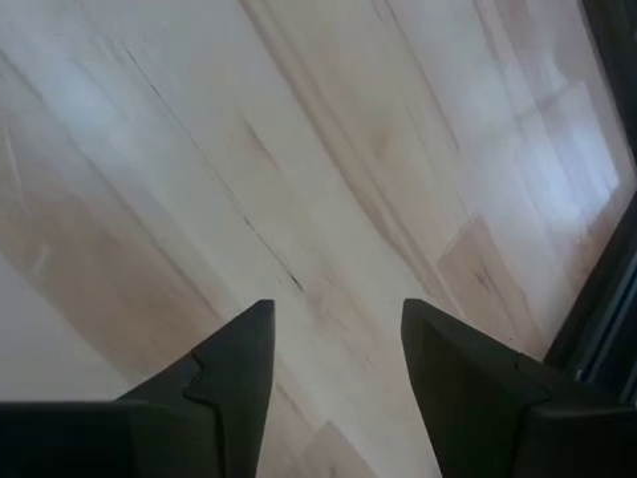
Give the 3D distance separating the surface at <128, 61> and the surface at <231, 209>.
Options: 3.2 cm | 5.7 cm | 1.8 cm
5.7 cm
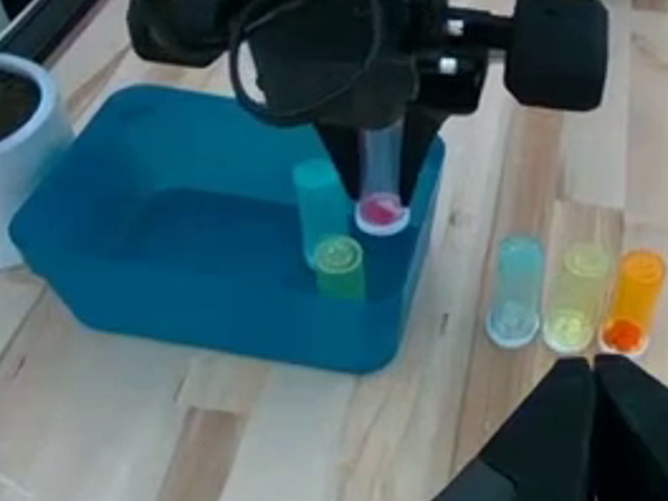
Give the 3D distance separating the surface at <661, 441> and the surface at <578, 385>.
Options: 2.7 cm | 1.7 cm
1.7 cm
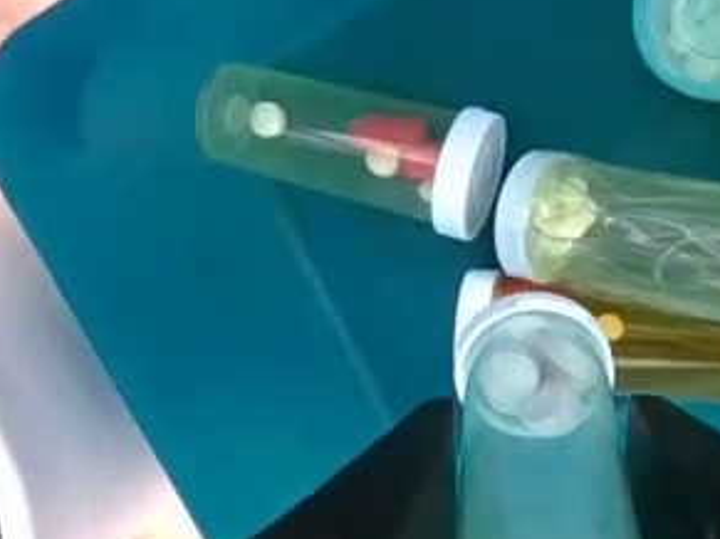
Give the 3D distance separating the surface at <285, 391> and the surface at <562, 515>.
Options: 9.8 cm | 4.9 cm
9.8 cm
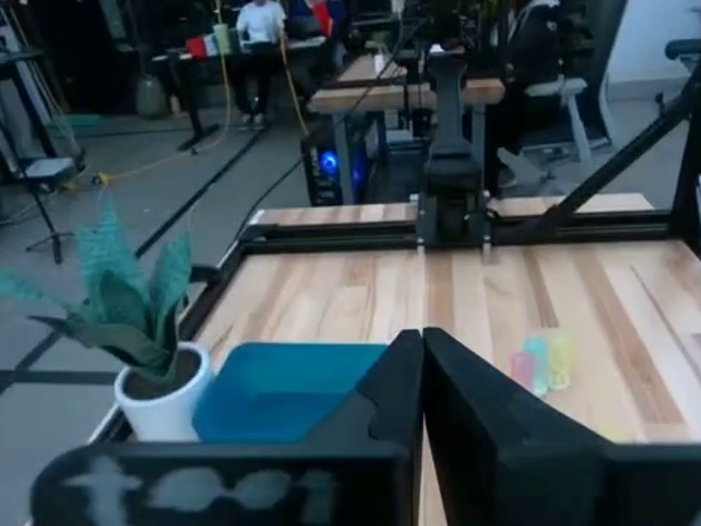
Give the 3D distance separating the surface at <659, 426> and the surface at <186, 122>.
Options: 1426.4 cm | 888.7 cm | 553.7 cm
553.7 cm
